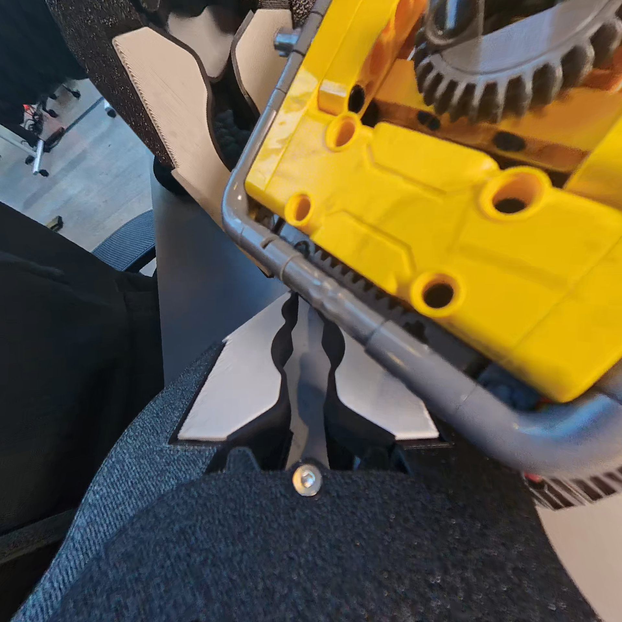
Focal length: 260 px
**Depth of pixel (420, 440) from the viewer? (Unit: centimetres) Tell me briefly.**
Estimated at 6.3 cm.

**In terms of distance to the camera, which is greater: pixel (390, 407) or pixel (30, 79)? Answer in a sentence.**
That's pixel (30, 79).

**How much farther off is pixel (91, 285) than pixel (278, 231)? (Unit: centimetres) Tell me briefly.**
Close to 16.2 cm.

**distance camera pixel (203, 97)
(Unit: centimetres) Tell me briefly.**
Estimated at 10.0 cm.

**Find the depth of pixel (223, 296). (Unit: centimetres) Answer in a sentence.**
Its depth is about 21.4 cm.

